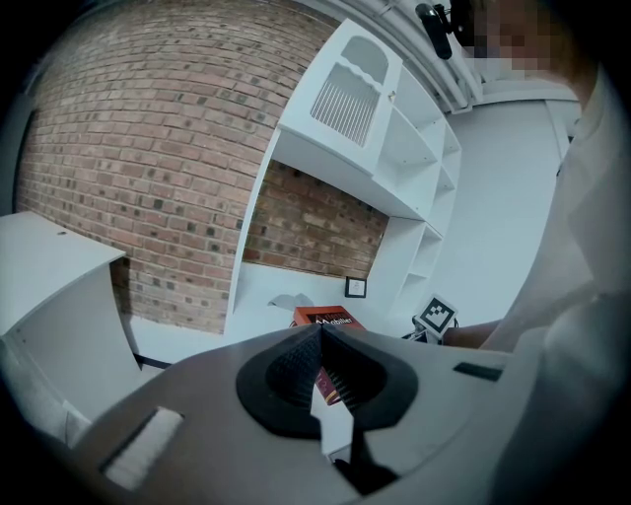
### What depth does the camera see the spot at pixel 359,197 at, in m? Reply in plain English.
The distance from the camera to the spot at pixel 359,197 is 0.692 meters.

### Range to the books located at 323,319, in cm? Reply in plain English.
From the viewpoint of this photo, the books located at 323,319 is 38.7 centimeters away.

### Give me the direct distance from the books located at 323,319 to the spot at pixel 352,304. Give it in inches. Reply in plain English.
Going straight from the books located at 323,319 to the spot at pixel 352,304 covers 14.8 inches.

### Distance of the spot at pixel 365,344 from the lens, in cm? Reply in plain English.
The spot at pixel 365,344 has a depth from the camera of 7.5 centimeters.

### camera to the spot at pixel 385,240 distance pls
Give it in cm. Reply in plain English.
From where the picture was taken, the spot at pixel 385,240 is about 81.9 centimeters away.

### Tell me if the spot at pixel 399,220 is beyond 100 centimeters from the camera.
no

